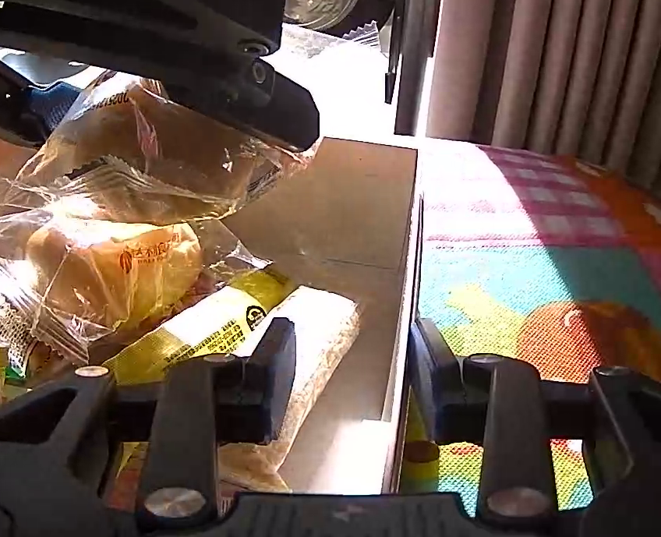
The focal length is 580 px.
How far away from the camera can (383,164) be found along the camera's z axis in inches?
9.74

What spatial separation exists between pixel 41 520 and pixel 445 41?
0.534 m

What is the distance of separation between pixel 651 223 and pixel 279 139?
0.286 m

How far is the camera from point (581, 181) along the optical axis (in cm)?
36.3

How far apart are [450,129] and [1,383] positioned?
50.5 cm

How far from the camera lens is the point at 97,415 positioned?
7.9 cm

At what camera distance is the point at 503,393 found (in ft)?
0.279

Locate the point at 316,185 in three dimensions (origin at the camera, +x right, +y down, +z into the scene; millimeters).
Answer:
(-6, -38, 261)

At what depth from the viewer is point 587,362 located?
0.232 m

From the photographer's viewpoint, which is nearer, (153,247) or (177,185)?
(177,185)

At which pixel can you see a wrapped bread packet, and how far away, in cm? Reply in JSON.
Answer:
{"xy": [151, 167], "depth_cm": 13.8}

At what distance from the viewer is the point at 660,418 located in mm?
76

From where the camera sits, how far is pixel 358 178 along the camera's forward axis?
25.5 cm

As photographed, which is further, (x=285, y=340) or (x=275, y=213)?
(x=275, y=213)

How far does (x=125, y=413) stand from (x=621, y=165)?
0.582 metres

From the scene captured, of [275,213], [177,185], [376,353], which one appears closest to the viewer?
[177,185]

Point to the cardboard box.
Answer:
[401,290]

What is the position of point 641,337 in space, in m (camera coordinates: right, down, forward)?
(0.146, 0.036, 0.247)

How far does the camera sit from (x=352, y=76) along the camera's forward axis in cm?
164.1
